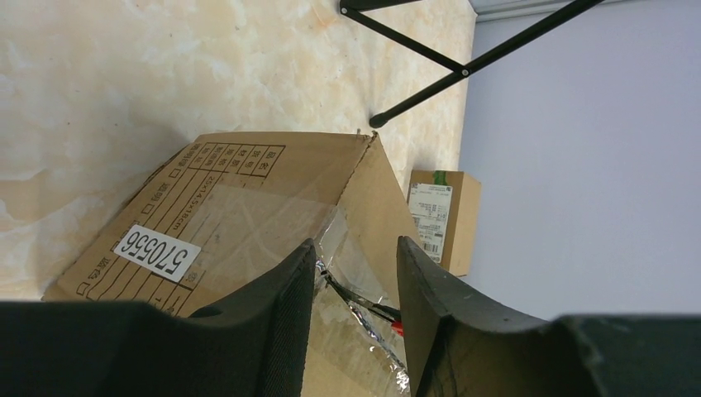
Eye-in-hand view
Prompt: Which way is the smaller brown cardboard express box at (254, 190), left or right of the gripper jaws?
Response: From what I can see, left.

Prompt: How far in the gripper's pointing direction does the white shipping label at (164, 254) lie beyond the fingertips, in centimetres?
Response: 2 cm more.

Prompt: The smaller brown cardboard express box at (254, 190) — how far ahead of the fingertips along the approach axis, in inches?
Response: 2 in in the pointing direction.

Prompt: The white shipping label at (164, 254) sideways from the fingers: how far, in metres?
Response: I'd say 0.11 m to the left.

